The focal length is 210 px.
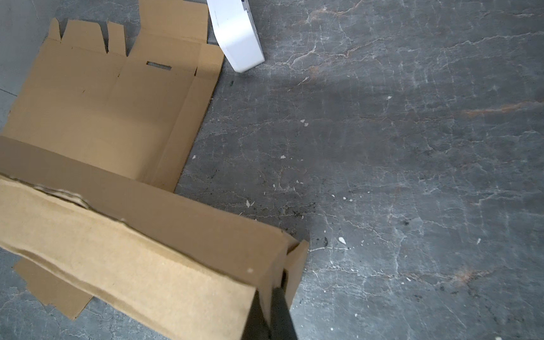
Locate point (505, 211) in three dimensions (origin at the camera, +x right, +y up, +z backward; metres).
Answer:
(0.240, -0.041, -0.220)

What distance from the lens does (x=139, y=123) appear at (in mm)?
363

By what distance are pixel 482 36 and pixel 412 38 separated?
0.243ft

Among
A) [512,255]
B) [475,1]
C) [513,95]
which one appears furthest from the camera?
[475,1]

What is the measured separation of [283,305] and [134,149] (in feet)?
1.215

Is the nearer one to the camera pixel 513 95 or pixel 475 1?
pixel 513 95

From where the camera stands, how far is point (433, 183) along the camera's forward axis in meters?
0.241

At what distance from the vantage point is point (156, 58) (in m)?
0.384

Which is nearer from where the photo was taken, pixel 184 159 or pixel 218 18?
pixel 218 18

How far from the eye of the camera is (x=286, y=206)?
0.901 feet

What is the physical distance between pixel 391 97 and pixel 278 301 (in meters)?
0.277

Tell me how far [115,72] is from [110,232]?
41.6 centimetres

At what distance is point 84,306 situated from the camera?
0.960ft

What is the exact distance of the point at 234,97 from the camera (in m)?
0.328

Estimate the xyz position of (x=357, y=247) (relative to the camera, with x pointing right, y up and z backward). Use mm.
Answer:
(98, -85, -245)

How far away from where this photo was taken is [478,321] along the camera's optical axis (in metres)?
0.206

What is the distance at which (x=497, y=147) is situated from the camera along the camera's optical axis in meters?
0.234

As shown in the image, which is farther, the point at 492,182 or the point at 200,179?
the point at 200,179

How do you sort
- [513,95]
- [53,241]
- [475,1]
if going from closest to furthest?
[53,241], [513,95], [475,1]

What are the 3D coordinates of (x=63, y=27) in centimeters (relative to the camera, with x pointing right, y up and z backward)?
(-46.6, 30.0, -48.0)

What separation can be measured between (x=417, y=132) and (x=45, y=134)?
64.0 cm

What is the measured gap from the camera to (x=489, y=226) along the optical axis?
221 millimetres

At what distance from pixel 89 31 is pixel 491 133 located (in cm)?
67.4
